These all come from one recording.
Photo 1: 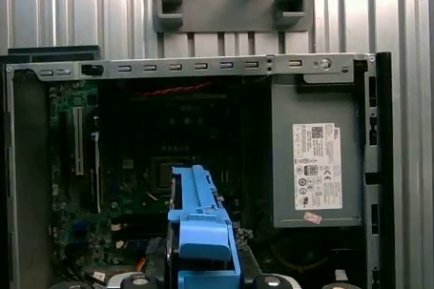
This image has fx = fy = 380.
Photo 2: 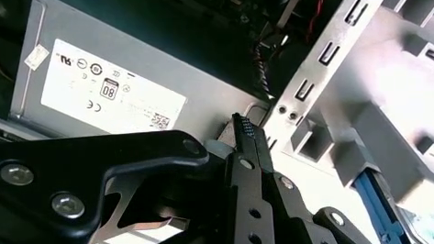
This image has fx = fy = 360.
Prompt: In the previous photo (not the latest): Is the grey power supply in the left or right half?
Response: right

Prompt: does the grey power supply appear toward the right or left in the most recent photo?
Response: left

